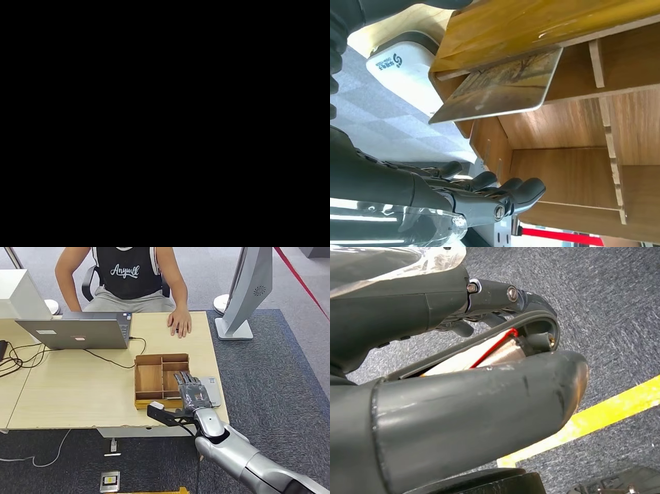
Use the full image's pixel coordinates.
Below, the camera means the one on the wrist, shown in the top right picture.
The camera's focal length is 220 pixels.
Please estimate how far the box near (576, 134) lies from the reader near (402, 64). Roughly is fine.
About 168 millimeters
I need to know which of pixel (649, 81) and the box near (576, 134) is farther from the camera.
The box near (576, 134)
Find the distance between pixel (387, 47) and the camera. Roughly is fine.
About 194 millimeters
